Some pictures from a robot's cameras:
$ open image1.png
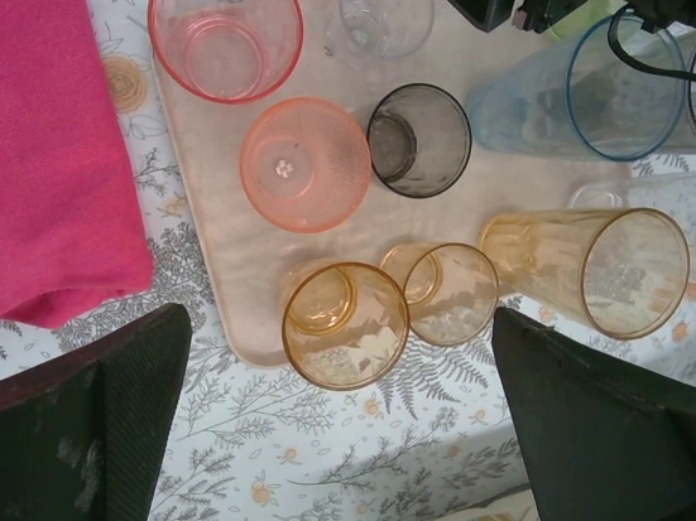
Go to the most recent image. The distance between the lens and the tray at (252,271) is 15 inches.
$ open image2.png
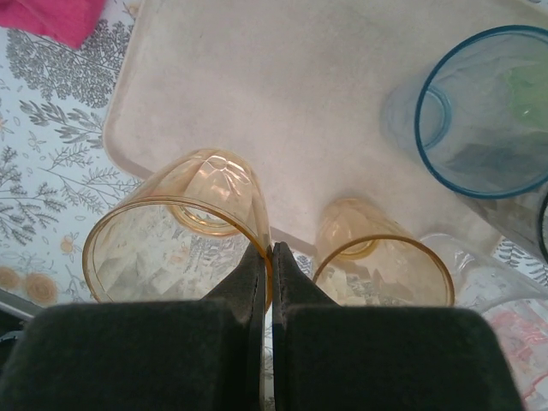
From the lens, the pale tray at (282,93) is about 12 inches away.
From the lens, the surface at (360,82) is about 12 inches away.
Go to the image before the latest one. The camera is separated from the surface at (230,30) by 14 inches.
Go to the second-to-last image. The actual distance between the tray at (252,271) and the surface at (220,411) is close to 5 inches.
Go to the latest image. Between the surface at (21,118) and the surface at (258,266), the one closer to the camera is the surface at (258,266).
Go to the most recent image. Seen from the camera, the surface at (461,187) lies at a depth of 7 inches.
